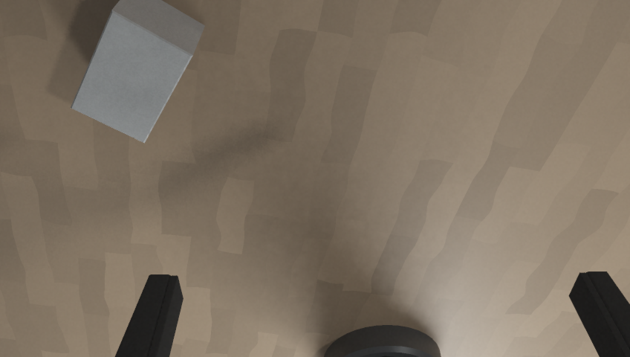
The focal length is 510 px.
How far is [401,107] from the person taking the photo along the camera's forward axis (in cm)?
25.7

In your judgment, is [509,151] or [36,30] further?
[509,151]

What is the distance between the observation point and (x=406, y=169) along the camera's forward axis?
0.924 ft

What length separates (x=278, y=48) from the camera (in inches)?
9.35

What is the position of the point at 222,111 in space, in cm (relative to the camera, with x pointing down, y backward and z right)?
(-3.3, -25.8, -4.6)

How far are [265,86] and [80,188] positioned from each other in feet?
0.408

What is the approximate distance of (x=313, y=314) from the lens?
36.1 cm

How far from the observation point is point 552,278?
339mm

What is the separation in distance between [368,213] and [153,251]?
5.31 inches

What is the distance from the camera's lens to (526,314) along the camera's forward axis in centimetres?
36.2

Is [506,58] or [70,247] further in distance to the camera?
[70,247]

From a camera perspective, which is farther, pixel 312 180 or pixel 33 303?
pixel 33 303

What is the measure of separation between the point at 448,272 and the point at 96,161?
22.4 cm

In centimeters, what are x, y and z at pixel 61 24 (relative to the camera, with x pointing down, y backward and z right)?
(-6.9, -22.9, -11.3)

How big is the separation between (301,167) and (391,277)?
0.107 m

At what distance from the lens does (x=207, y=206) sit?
0.974 ft

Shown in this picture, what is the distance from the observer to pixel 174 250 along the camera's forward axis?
1.047 ft

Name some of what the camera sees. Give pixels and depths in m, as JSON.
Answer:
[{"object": "block", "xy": [137, 65], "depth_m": 0.208}]
